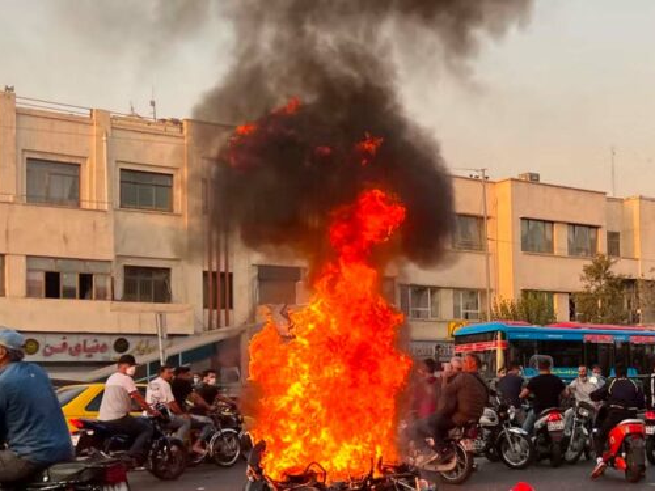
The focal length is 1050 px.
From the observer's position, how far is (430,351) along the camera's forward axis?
140 ft

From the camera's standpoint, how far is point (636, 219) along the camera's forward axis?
169 feet

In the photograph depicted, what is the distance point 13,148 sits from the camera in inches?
1327

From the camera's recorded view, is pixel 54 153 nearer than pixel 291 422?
No

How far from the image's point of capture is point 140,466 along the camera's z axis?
14.2 meters

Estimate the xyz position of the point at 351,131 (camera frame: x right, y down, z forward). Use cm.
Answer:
(27, -126, 1158)

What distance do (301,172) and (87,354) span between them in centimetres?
2404

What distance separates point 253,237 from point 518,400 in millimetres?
5345

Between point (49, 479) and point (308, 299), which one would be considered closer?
point (49, 479)

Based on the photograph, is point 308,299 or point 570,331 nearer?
point 308,299

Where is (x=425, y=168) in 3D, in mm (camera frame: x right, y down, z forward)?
(1132, -896, 12105)

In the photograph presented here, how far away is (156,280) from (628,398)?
81.1 feet

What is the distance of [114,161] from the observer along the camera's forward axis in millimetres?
35741

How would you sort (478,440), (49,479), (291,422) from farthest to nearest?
(478,440)
(291,422)
(49,479)

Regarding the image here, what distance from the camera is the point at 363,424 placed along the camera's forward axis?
9723 millimetres

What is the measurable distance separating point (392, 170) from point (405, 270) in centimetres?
174

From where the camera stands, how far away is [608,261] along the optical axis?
44.8 meters

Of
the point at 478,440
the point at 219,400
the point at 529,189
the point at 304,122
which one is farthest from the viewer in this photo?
the point at 529,189

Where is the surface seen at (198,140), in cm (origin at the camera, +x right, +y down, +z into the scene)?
(-182, -148, 1479)

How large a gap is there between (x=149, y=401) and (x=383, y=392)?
559cm

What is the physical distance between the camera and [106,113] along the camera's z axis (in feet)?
117

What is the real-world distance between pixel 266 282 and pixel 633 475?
21894 millimetres

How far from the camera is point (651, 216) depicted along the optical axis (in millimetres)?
51914
